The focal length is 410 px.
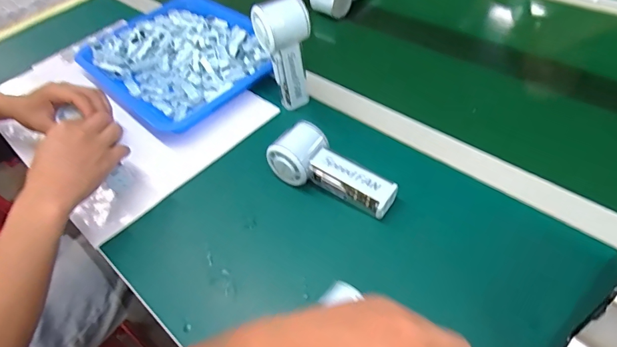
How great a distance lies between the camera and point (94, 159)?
1.489 ft

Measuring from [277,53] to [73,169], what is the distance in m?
0.277

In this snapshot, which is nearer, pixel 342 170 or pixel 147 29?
pixel 342 170

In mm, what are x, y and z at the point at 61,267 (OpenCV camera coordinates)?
(-375, 142, 619)

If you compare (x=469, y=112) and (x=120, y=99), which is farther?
(x=469, y=112)

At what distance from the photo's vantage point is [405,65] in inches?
37.04

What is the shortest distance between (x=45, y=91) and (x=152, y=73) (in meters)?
0.185

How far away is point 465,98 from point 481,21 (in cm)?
19.5

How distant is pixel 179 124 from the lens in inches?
22.71

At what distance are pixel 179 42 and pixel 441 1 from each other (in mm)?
625

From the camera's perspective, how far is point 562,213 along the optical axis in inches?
17.92

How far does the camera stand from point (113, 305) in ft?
2.119

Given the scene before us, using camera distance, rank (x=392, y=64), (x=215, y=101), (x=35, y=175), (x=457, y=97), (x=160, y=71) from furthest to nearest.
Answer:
1. (x=457, y=97)
2. (x=392, y=64)
3. (x=160, y=71)
4. (x=215, y=101)
5. (x=35, y=175)

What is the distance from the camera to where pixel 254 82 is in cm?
62.8

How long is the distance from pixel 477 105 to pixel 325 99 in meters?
0.622

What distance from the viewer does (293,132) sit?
48.9cm

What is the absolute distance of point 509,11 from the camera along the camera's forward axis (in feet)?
3.305

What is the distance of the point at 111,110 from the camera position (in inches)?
23.24

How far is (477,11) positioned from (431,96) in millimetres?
238

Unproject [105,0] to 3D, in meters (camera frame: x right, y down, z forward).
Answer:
(-0.522, -0.446, 1.050)

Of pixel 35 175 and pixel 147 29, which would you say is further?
pixel 147 29

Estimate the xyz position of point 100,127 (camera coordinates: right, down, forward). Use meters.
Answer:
(-0.240, -0.053, 0.470)

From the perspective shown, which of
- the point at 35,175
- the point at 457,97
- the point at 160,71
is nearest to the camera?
the point at 35,175
